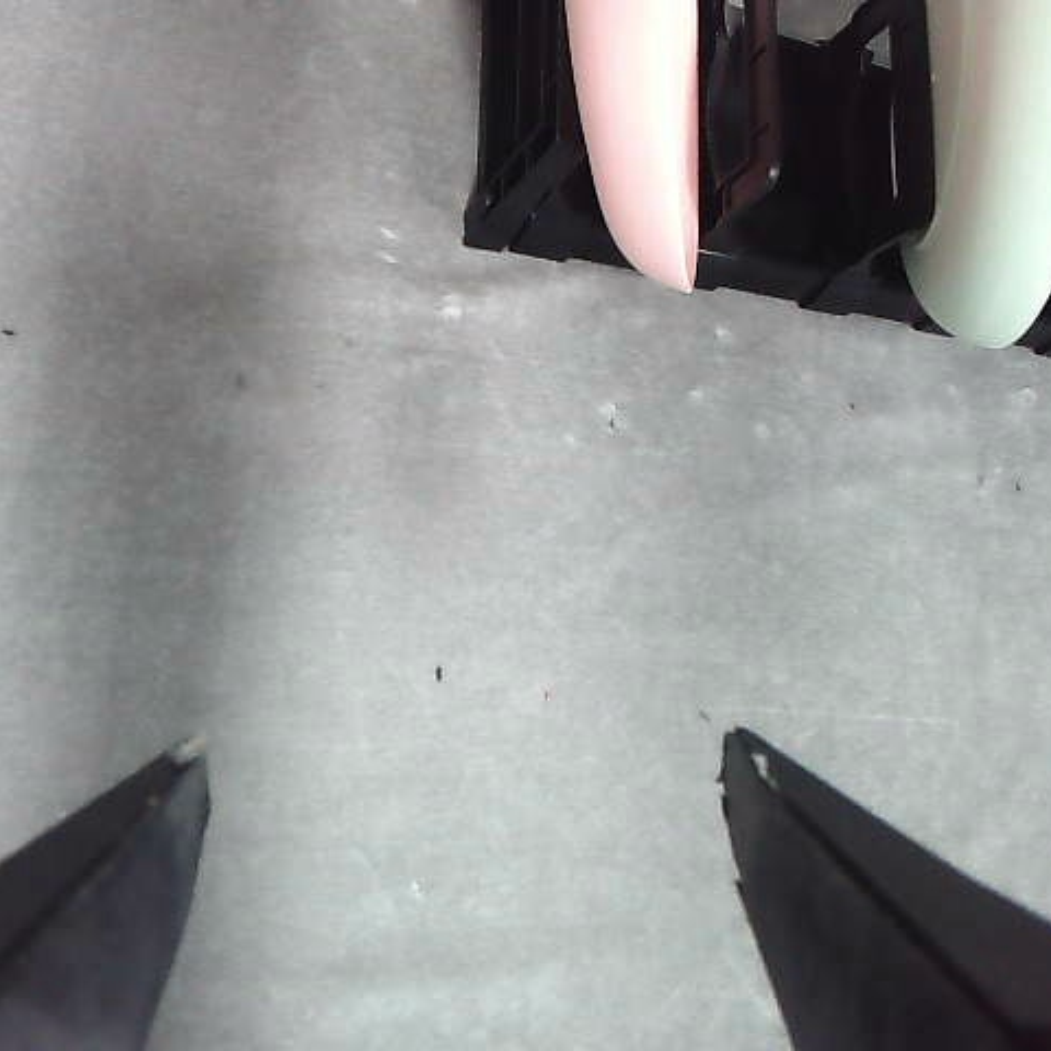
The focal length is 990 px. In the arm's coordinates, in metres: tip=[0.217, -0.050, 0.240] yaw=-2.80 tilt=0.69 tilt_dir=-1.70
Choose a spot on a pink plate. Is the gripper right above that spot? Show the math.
Pink plate: at (640, 121)
Where the gripper would land: (233, 772)
Offset right in the image ≈ 0.084 m
Offset up in the image ≈ 0.175 m
Image right, in the arm's axes = (cos(yaw), sin(yaw)) = (cos(-2.80), sin(-2.80)) = (-0.942, -0.335)
Image up, in the arm's axes = (-sin(yaw), cos(yaw)) = (0.335, -0.942)
Move = offset right × image right + offset up × image up = 0.084 × (-0.942, -0.335) + 0.175 × (0.335, -0.942) = (-0.021, -0.193) m
Goal = tip + move = (0.217, -0.050) + (-0.021, -0.193) = (0.196, -0.243) m
Length of the move = √((-0.021)² + (-0.193)²) = 0.194 m
Lined up (within 0.02 m)? 0.194 ≥ 0.02, so no
